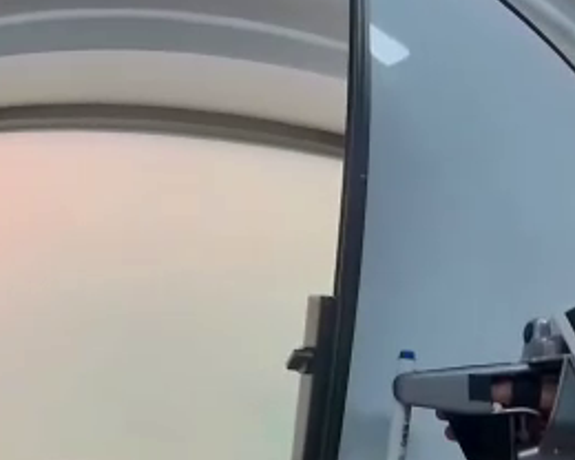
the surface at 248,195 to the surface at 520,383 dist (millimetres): 1041
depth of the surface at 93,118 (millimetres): 1064
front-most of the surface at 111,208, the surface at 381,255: surface at 381,255
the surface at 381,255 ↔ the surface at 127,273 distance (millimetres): 929
